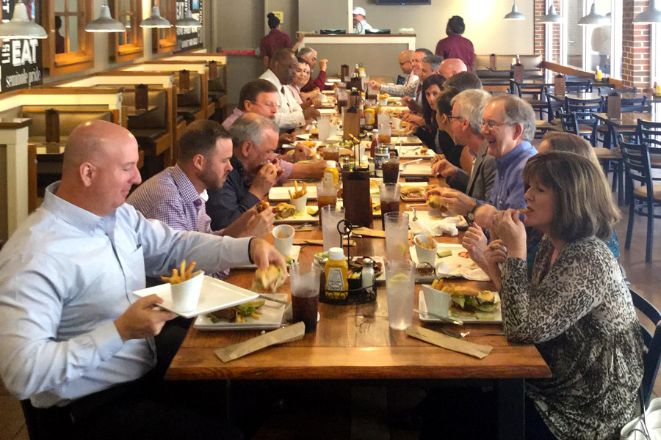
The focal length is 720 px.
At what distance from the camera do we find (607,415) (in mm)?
1745

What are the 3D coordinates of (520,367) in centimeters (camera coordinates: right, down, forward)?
(41, 32, 157)

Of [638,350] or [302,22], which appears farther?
[302,22]

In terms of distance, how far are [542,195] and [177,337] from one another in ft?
3.98

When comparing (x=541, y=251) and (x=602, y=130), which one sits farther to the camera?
(x=602, y=130)

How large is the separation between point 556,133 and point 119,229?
1.58m

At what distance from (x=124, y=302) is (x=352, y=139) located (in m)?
3.25

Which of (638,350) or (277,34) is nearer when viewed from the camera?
(638,350)

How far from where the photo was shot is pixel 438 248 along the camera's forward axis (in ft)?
7.80

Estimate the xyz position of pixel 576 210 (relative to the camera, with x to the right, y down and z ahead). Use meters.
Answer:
(0.62, -0.02, 1.82)

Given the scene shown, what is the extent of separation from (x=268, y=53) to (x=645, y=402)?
9.84m

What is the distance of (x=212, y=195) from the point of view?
3031 millimetres

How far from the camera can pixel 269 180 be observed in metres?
3.14

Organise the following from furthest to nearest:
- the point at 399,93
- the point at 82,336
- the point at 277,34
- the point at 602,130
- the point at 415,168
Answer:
the point at 277,34, the point at 399,93, the point at 602,130, the point at 415,168, the point at 82,336

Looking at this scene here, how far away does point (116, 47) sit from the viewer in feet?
24.6

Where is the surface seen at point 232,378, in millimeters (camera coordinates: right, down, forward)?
(-213, 343, 1557)

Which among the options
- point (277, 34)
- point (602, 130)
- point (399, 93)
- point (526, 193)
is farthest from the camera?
point (277, 34)

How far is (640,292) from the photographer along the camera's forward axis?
4012 millimetres

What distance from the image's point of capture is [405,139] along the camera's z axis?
5.09 metres

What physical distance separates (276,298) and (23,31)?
2.78 meters

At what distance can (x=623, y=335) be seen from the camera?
1.77 m

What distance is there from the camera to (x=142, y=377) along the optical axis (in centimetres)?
190

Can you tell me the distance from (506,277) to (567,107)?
5.87 m
